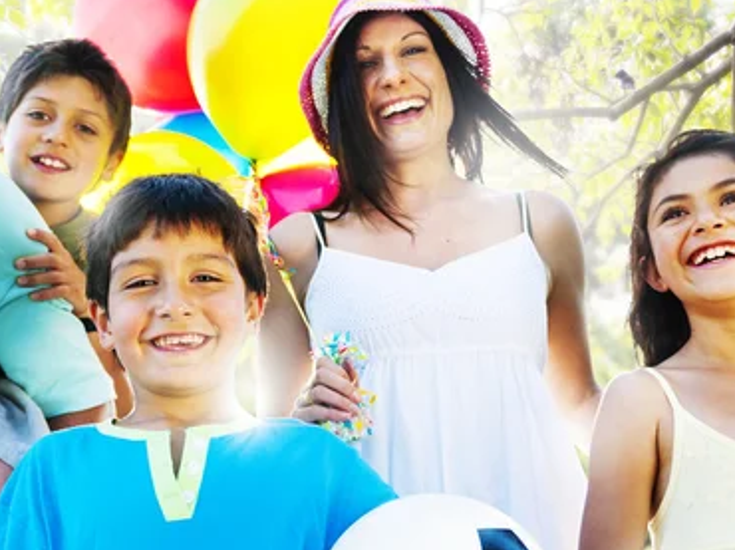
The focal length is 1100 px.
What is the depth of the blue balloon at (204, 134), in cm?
360.5
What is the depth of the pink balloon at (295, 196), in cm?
323.2
